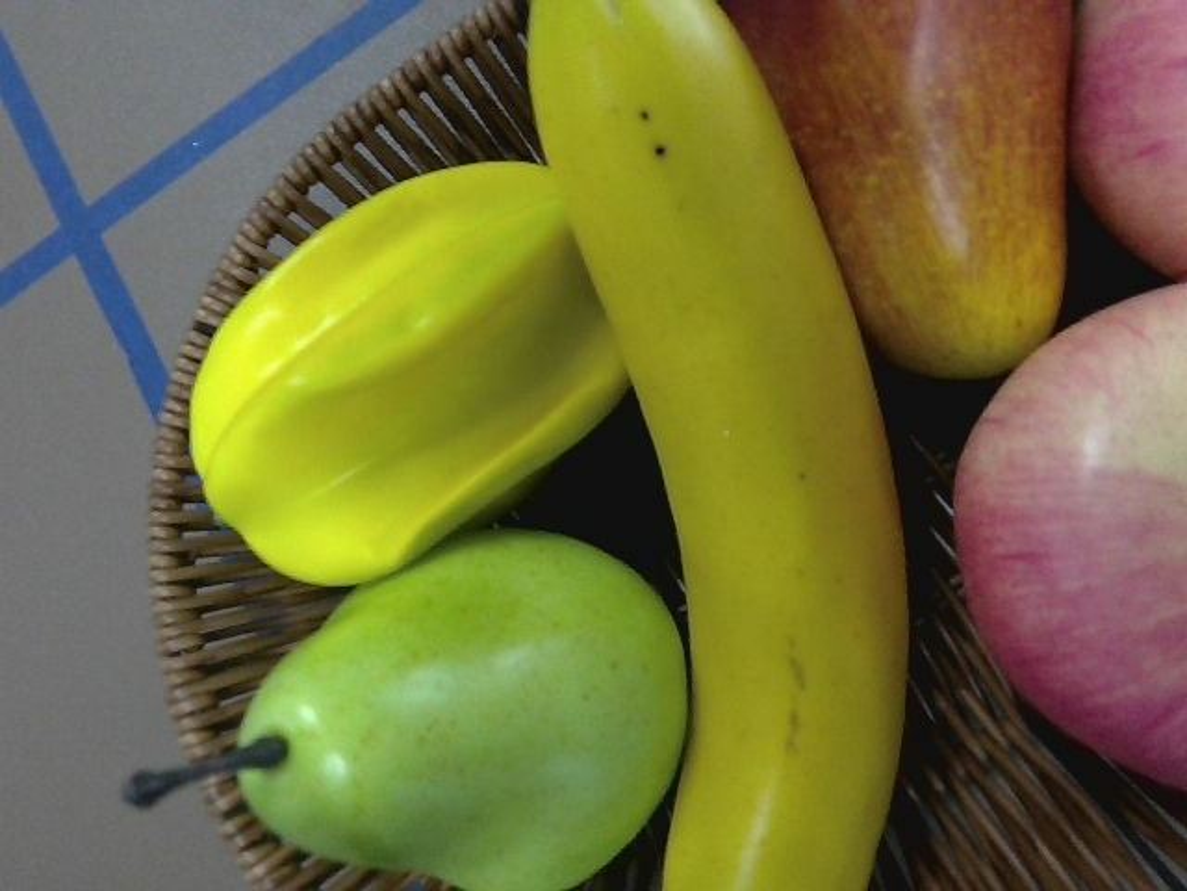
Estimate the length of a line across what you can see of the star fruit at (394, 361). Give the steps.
True span ≈ 6.2 cm
Opposite edges: (313, 236), (490, 508)
Span in the image = √((490 − 313)² + (508 − 236)²) = 325 px
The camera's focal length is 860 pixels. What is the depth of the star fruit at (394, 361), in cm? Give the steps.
Distance from the camera = focal length × true span / span in the image = 860 × 6.2 / 325 = 16.4 cm
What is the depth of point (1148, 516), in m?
0.125
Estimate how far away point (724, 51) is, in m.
0.134
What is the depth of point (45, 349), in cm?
25.4
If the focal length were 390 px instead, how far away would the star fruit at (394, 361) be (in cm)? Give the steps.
Distance from the camera = focal length × true span / span in the image = 390 × 6.2 / 325 = 7.4 cm
